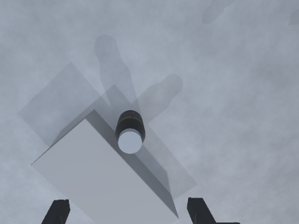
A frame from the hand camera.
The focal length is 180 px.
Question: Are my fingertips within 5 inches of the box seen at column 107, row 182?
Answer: no

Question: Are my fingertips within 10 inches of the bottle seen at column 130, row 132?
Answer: yes

